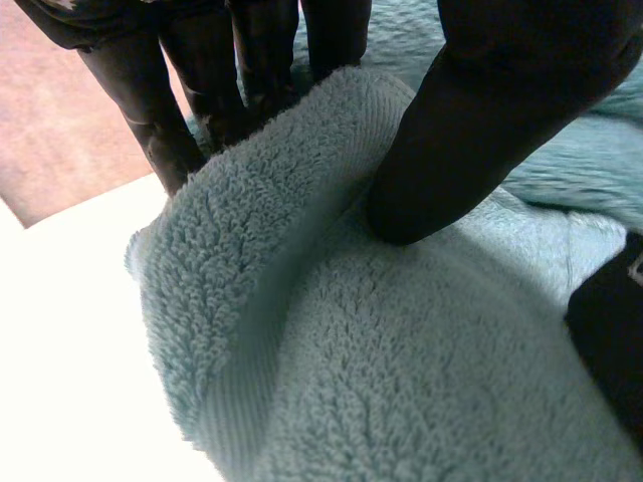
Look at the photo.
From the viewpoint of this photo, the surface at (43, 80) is 23.5 inches away.
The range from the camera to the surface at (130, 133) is 25.7 inches.
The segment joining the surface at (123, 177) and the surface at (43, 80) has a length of 7.0 inches.
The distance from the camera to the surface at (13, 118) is 24.0 inches.
